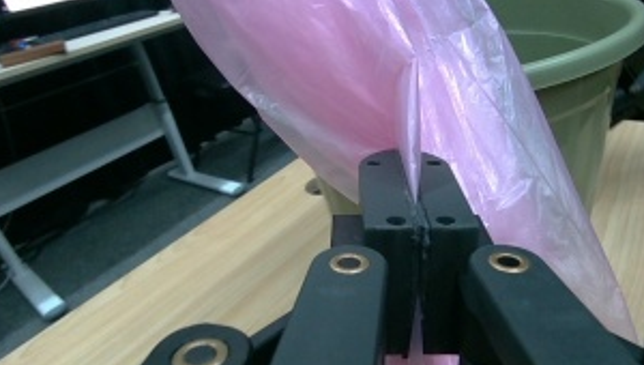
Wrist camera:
Relative to the camera, is the point at (50, 265) farther off than the point at (215, 269)?
yes
The point at (507, 340) — depth? In mm, please. Just the number.
59
Depth of the point at (503, 312) from the viewer? In mm, please. Just the number.
61
I'm wondering how far the point at (533, 26) is from the point at (260, 166). In mm, please. Just the number.
1876
how far away is the point at (557, 108) from the camera in this shot
In mm, please. Just the number.
201
